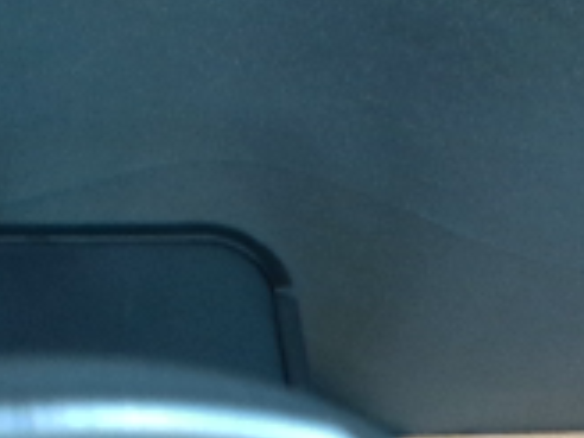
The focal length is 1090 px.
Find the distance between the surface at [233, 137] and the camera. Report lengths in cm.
about 38.0 centimetres
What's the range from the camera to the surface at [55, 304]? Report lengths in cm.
about 22.5 centimetres
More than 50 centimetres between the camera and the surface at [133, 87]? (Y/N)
N
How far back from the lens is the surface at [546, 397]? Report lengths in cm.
about 53.8 centimetres
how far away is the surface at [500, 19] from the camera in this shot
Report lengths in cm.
about 32.5 centimetres
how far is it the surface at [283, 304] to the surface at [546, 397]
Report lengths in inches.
about 13.2 inches
